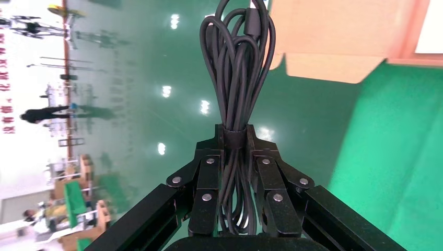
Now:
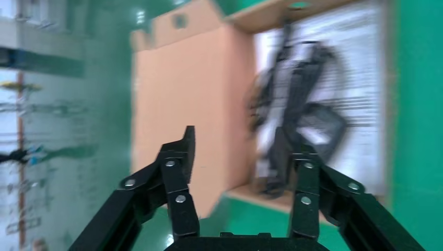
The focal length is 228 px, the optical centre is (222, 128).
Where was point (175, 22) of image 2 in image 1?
out of view
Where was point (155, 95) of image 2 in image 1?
out of view
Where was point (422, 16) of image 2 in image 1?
out of view
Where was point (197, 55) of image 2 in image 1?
out of view
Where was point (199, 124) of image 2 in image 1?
out of view
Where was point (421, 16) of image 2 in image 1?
out of view
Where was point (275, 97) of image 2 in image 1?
out of view
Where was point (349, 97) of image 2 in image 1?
out of view
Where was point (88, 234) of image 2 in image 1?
on the gripper
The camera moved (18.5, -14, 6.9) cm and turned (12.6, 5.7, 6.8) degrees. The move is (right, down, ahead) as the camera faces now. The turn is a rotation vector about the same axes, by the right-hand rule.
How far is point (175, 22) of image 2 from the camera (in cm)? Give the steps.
In image 1: out of view, so can't triangulate
Depth: about 36.2 cm
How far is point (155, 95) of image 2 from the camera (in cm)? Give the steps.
In image 1: out of view, so can't triangulate
Depth: about 40.9 cm
